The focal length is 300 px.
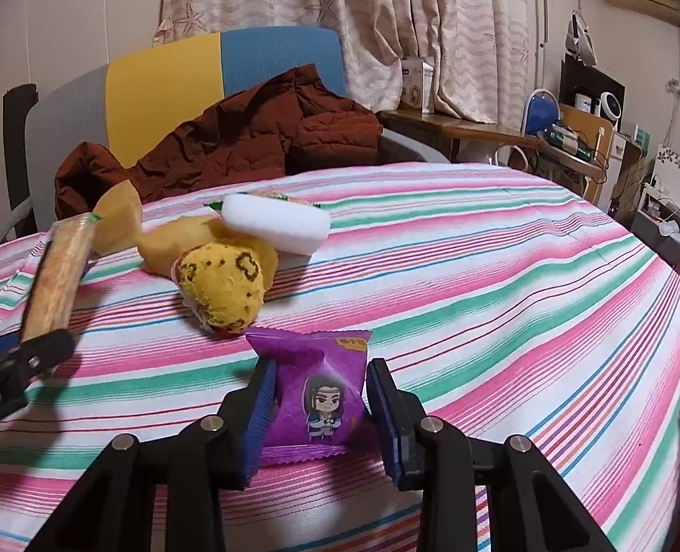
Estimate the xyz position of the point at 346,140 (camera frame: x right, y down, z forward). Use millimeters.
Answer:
(19, -340, 708)

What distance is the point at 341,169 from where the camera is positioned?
16.35 inches

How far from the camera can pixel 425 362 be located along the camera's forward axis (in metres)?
0.158

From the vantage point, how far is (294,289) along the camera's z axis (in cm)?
20.8

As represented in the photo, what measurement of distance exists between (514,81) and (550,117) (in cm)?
47.1

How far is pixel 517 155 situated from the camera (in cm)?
93.4

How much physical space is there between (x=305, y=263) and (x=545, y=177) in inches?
67.40

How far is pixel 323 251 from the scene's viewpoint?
0.810 ft

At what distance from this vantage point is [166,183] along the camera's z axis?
66.6 centimetres

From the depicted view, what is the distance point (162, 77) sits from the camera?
0.639m

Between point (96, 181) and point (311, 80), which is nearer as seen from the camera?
point (96, 181)

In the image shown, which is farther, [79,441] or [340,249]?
[340,249]

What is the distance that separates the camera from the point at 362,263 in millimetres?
235

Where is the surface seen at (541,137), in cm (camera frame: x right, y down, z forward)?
(112.4, -76.5, 127.4)

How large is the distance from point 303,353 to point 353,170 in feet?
1.165

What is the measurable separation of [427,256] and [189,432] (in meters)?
0.218

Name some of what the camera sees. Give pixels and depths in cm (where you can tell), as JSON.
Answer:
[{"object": "white sponge", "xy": [275, 227], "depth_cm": 15.4}, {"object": "purple snack packet", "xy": [316, 385], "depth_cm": 9.9}, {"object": "yellow plush toy", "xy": [222, 280], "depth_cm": 15.3}, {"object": "dark red jacket", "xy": [233, 137], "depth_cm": 75.3}, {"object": "cluttered desk", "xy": [568, 137]}, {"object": "headboard", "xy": [222, 64], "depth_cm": 69.0}]

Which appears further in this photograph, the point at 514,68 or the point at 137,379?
the point at 514,68
